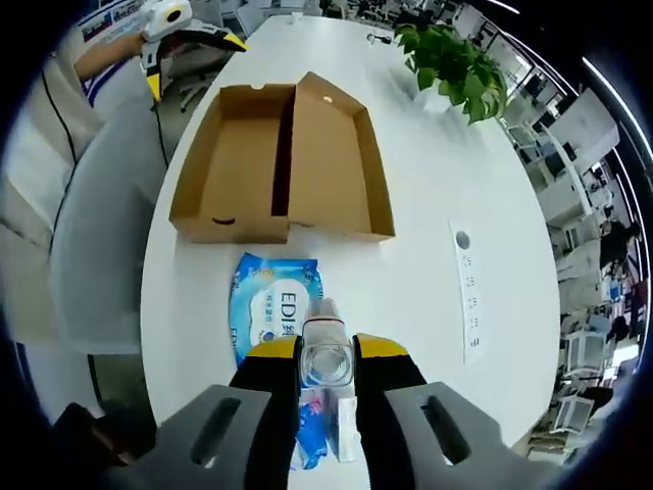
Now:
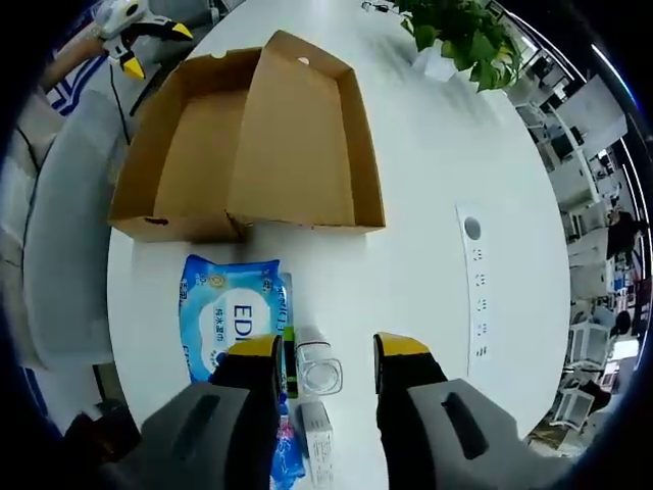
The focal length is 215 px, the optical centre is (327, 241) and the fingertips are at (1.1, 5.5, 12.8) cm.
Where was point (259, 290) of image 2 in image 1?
[302, 281]
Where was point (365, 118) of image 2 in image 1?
[377, 148]
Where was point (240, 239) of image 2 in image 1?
[283, 241]
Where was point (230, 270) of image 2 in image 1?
[278, 264]
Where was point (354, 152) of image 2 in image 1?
[369, 175]
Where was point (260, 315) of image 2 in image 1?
[302, 301]
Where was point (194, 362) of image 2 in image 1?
[241, 342]
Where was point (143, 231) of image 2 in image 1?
[203, 229]
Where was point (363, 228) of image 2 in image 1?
[378, 236]
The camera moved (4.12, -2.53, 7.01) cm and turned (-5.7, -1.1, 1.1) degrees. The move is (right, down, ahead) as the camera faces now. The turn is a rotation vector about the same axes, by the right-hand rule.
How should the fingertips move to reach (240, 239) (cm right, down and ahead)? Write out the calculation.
Same point in image 1: (283, 241)
Lens distortion: too large to triangulate
Estimated depth ≈ 23.5 cm
Right of the camera ≈ -10.1 cm
Down from the camera ≈ -0.2 cm
Offset = (right, down, depth) - fingertips = (-10.1, -0.2, 23.5) - (1.1, 5.5, 12.8) = (-11.2, -5.7, 10.7) cm
Would the fingertips close on that exact spot? no
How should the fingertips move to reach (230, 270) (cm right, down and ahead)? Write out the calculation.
Same point in image 1: (278, 264)
Lens distortion: too large to triangulate
Estimated depth ≈ 19.7 cm
Right of the camera ≈ -9.7 cm
Down from the camera ≈ 2.8 cm
Offset = (right, down, depth) - fingertips = (-9.7, 2.8, 19.7) - (1.1, 5.5, 12.8) = (-10.8, -2.7, 6.9) cm
Would the fingertips close on that exact spot? no
